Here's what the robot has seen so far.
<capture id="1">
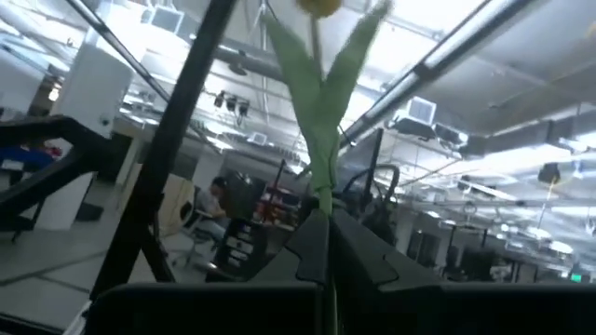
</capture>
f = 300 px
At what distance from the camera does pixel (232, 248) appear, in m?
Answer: roughly 0.3m
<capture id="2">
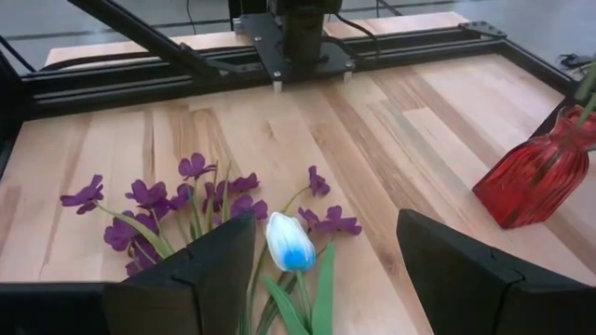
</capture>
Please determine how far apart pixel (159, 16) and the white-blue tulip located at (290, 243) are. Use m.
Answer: roughly 2.9m
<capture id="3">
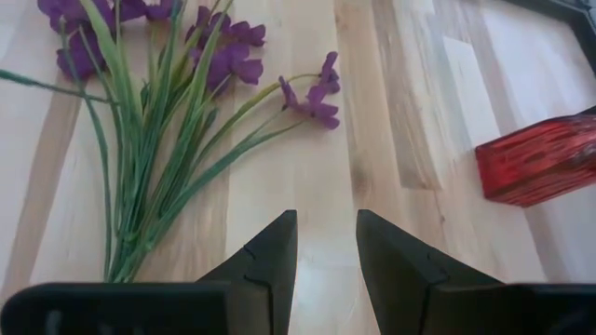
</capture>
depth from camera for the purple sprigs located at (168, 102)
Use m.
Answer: roughly 0.2m
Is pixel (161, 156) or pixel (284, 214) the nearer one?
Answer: pixel (284, 214)
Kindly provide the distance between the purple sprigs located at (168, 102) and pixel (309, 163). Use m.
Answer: roughly 0.1m
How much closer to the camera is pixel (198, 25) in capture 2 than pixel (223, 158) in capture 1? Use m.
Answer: 2.3m
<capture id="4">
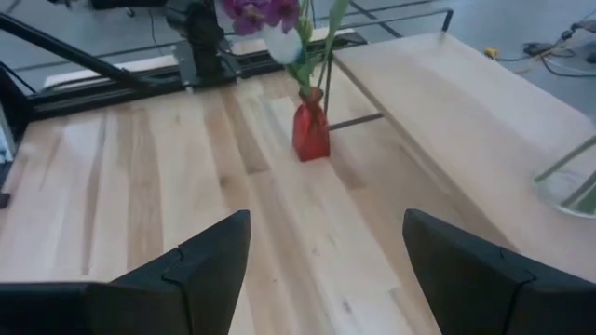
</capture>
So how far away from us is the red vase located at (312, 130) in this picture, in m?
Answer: roughly 0.5m
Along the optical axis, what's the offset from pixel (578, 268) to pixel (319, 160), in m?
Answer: roughly 0.3m
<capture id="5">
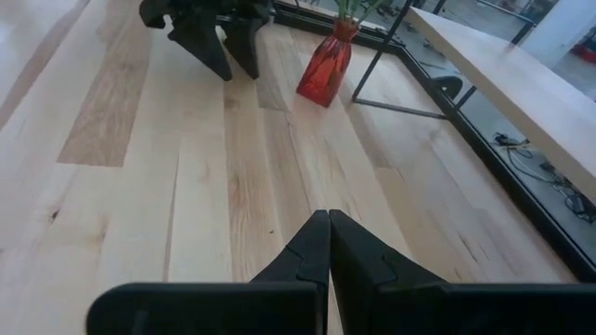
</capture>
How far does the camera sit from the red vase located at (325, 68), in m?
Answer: roughly 0.4m
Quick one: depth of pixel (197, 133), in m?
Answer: roughly 0.3m
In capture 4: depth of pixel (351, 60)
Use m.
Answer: roughly 0.4m
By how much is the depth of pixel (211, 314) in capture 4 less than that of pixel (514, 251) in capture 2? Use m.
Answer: 0.2m
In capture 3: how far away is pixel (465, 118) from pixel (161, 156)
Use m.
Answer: roughly 0.3m
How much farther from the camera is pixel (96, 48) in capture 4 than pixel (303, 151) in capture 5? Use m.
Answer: 2.3m
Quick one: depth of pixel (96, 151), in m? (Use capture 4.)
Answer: roughly 0.5m
